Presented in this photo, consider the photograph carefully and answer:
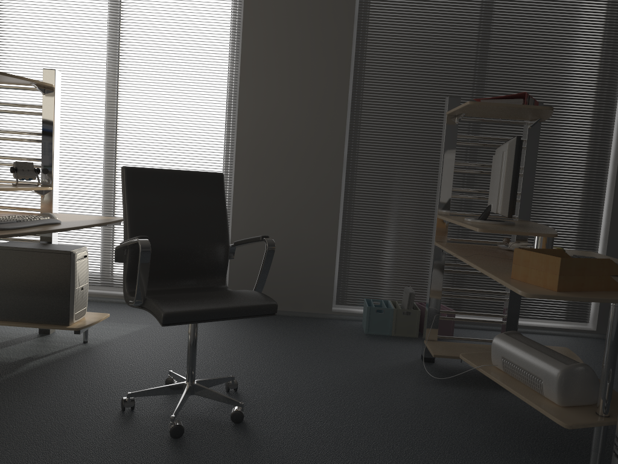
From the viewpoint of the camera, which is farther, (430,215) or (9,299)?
(430,215)

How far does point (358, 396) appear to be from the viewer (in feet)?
8.65

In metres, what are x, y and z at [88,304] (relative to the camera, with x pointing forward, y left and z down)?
(3.97, 1.64, 0.54)

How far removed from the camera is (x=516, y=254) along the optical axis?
78.6 inches

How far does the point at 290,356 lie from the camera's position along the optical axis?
10.3 ft

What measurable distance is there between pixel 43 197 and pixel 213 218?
1.26 metres

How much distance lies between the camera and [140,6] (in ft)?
12.8

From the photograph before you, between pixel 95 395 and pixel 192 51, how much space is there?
2665 millimetres

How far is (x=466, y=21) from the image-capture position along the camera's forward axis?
3892 mm

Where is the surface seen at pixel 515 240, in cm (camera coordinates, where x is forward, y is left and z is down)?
(313, -121, 5)

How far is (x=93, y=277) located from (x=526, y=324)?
335cm

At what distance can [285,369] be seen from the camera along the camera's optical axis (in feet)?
9.62

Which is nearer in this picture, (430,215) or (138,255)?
(138,255)

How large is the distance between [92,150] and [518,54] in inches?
129

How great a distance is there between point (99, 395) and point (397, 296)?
2349 mm

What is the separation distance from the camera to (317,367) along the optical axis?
3.00 meters

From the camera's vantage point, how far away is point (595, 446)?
6.34ft

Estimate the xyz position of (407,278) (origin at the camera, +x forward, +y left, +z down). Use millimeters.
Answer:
(4096, -755, 353)

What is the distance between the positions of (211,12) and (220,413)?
298 cm

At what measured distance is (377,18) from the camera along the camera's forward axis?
12.8ft

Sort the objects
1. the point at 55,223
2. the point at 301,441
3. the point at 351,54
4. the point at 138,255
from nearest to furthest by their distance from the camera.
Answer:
the point at 301,441 < the point at 138,255 < the point at 55,223 < the point at 351,54

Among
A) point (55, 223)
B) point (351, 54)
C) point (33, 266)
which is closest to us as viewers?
point (55, 223)

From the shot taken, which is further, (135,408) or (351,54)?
(351,54)
